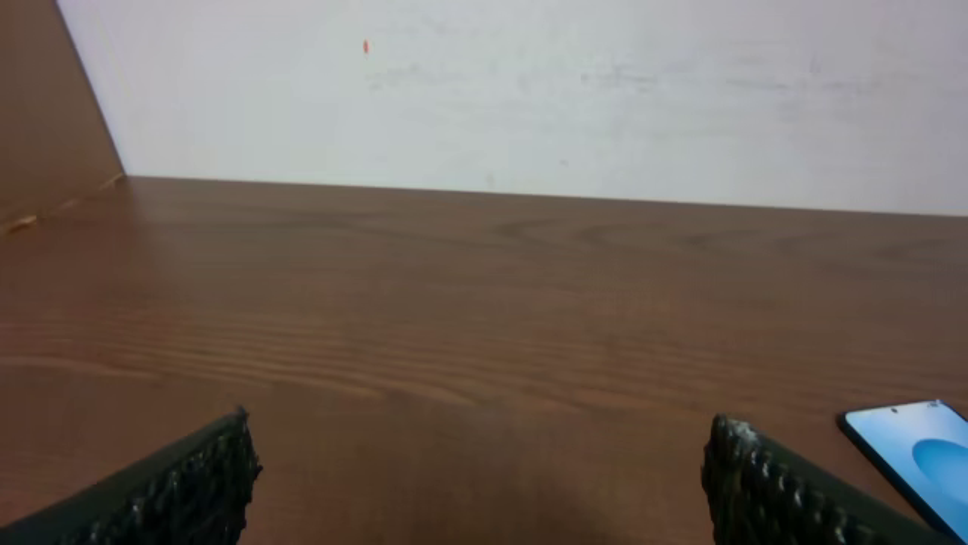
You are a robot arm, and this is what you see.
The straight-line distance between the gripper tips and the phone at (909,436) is 33 centimetres.
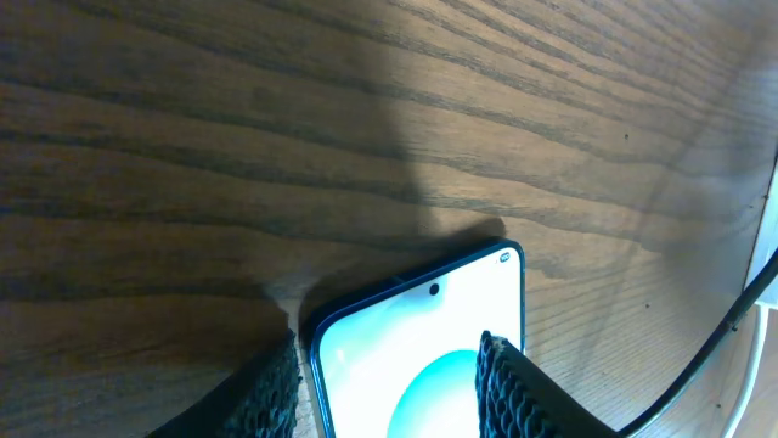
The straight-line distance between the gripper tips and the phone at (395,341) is 1 centimetre.
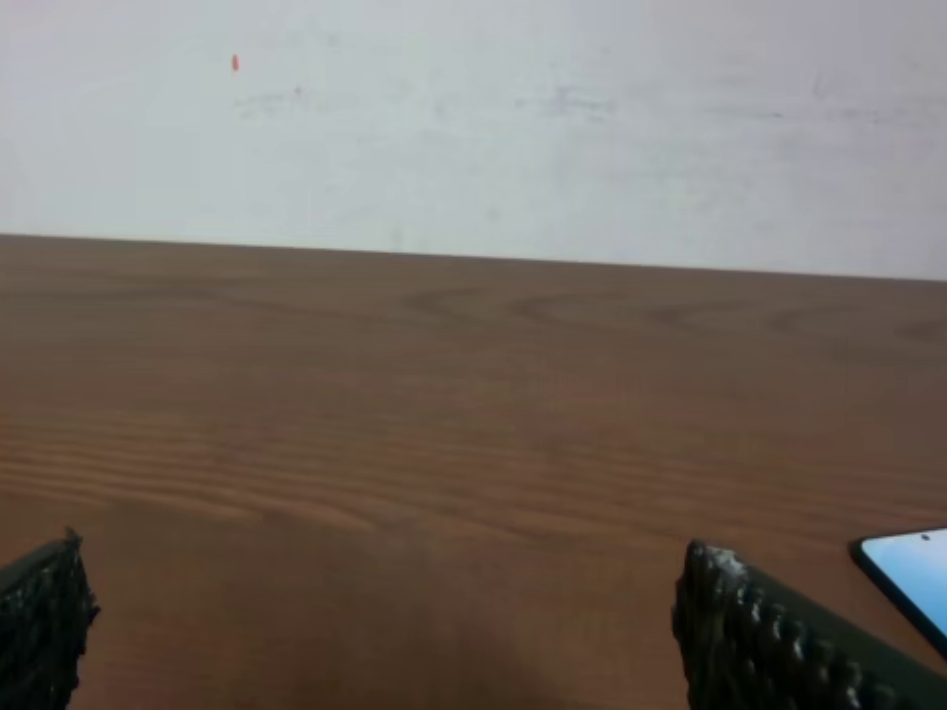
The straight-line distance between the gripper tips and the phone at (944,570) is 32 centimetres.
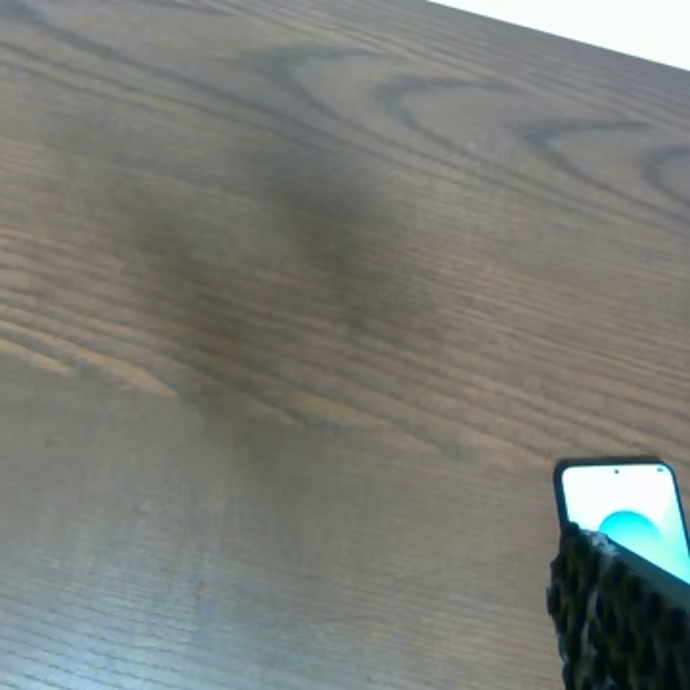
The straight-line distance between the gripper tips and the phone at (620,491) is 35 centimetres.
